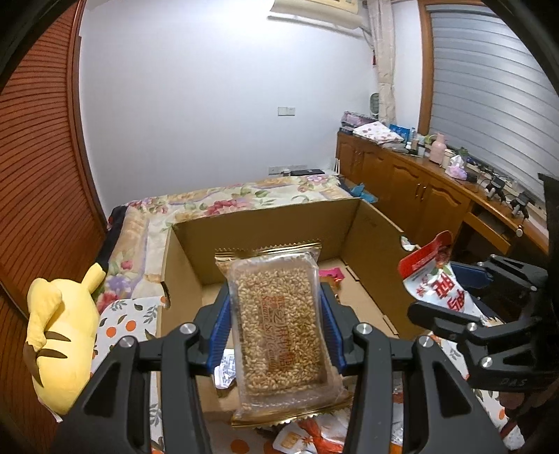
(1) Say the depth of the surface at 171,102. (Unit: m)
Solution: About 1.425 metres.
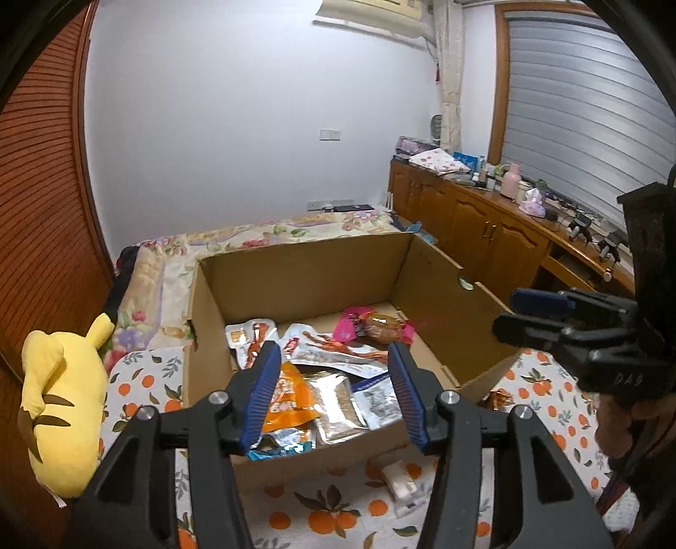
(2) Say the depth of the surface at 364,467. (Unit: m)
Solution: About 0.211 metres.
